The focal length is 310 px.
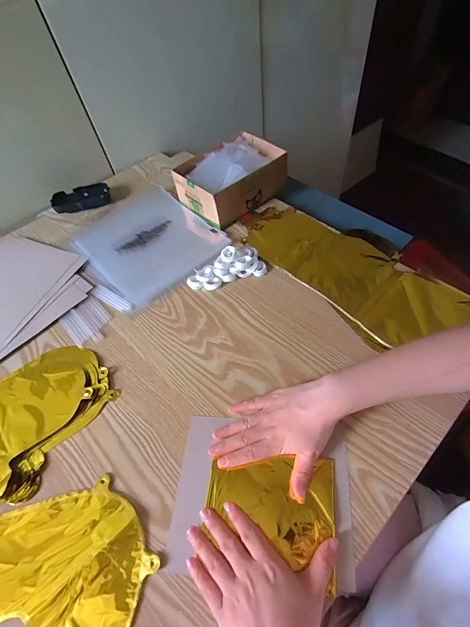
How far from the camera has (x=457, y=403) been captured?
0.361m

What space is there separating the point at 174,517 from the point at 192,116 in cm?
108.2

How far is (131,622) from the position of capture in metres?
0.280

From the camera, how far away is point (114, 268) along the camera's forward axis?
0.577 metres

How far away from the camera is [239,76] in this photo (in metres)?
0.890

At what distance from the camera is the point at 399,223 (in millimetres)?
2113

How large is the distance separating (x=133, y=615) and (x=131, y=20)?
1.147 meters

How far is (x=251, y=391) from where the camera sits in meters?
0.408

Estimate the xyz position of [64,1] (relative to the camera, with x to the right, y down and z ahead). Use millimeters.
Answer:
(-383, -703, 841)

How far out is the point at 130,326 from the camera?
19.64 inches

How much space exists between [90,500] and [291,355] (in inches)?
11.83

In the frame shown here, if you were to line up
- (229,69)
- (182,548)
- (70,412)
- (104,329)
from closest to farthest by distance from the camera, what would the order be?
1. (182,548)
2. (70,412)
3. (104,329)
4. (229,69)

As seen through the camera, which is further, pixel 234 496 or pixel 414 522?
pixel 414 522

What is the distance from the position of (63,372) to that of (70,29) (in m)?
0.900

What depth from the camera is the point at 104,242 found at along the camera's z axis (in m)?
0.615

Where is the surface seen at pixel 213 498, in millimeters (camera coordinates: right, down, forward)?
(-23, 212, 338)

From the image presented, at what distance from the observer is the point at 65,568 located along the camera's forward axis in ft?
1.014

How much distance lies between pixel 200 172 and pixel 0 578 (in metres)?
0.634

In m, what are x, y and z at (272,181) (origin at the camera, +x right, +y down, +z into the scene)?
(0.077, -0.248, 0.633)

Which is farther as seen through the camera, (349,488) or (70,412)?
(70,412)

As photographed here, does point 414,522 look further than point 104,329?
No

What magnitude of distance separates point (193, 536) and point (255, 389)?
18.0cm

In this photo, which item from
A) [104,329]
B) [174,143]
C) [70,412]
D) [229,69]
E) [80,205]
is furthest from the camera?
[174,143]
